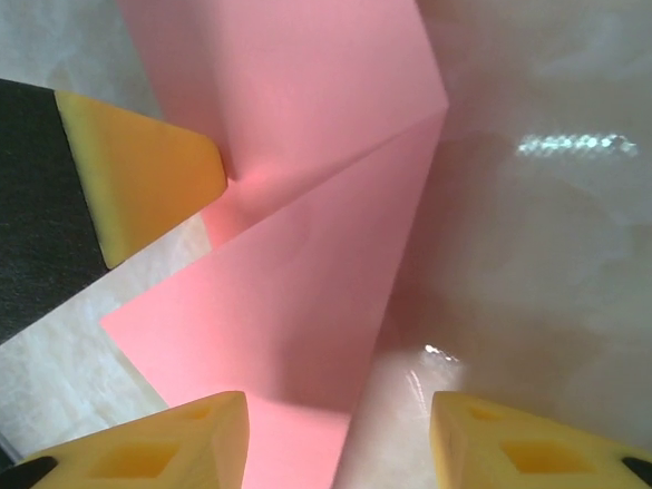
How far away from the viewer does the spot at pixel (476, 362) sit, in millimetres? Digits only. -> 89
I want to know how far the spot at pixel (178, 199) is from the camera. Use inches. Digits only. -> 3.8
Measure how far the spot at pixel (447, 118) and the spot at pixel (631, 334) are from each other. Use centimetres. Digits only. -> 4.9
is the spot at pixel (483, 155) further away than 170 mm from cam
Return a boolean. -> false
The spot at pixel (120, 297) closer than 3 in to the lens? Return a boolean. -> false
